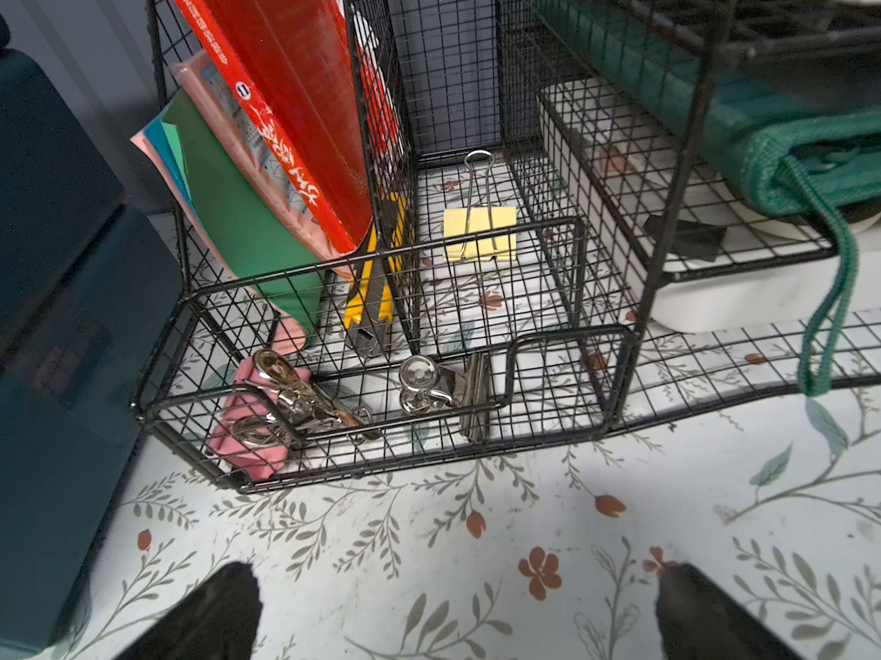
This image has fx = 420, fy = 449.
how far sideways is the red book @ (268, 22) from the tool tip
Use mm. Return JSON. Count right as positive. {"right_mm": -105}
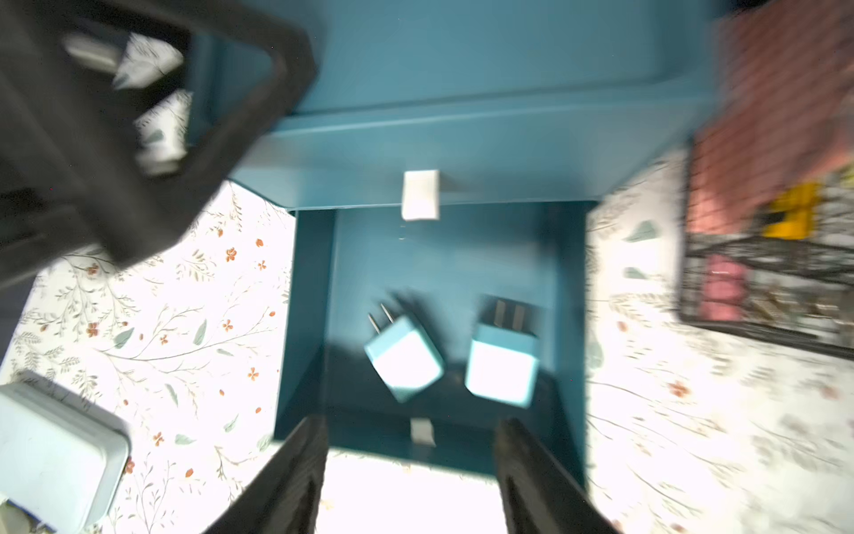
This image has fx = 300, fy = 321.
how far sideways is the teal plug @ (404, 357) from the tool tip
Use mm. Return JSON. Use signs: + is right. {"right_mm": -10}
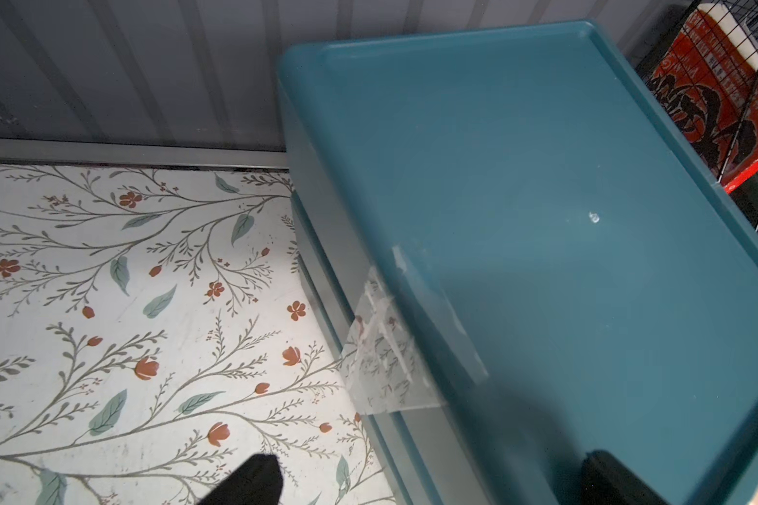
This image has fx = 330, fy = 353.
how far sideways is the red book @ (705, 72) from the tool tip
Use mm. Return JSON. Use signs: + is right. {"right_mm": 256}
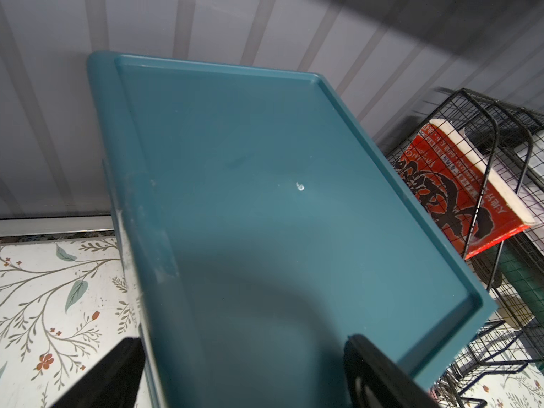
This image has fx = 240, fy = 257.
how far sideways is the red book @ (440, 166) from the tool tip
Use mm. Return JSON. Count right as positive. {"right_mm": 247}
